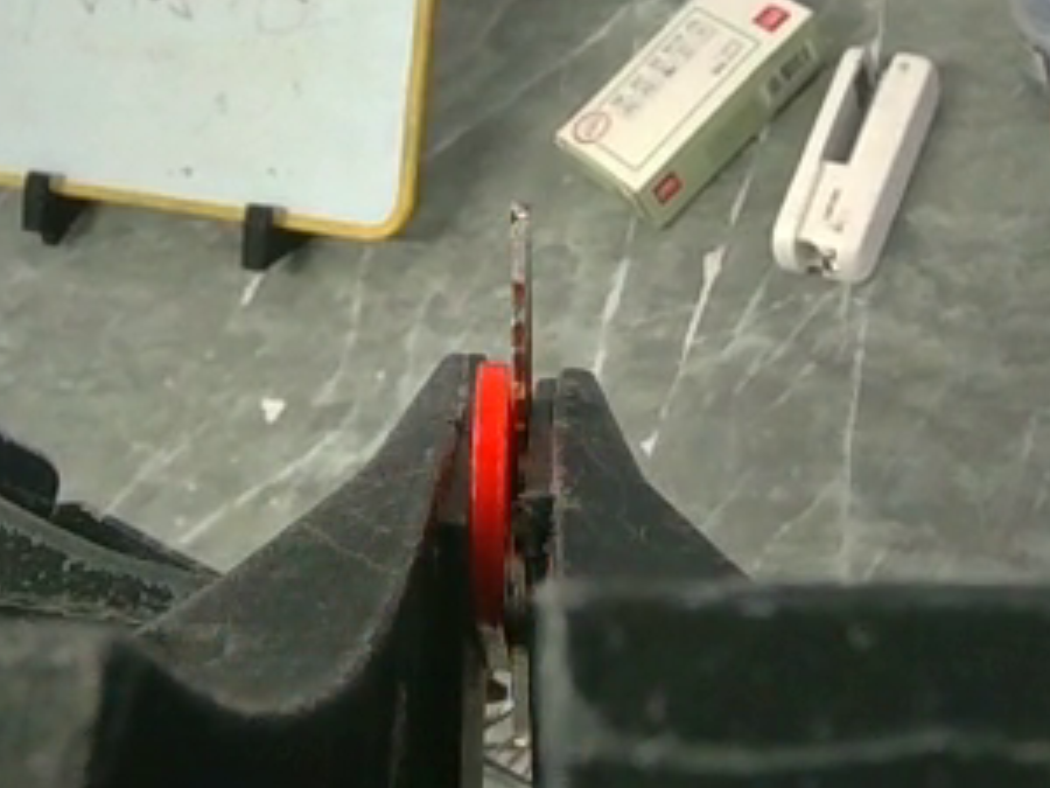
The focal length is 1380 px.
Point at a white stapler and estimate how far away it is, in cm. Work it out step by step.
Location: (876, 113)
Edges: (808, 145), (903, 181)
Span in the image = √((903 - 808)² + (181 - 145)²) = 102 px
Real span ≈ 4.0 cm
Distance from the camera = focal length × real span / span in the image = 1380 × 4.0 / 102 = 54.1 cm
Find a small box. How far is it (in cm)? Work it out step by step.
Location: (729, 61)
Edges: (650, 43), (747, 140)
Span in the image = √((747 - 650)² + (140 - 43)²) = 137 px
Real span ≈ 6.0 cm
Distance from the camera = focal length × real span / span in the image = 1380 × 6.0 / 137 = 60.4 cm
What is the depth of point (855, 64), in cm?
57.6
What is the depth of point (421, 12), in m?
0.609
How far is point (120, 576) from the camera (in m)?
0.144
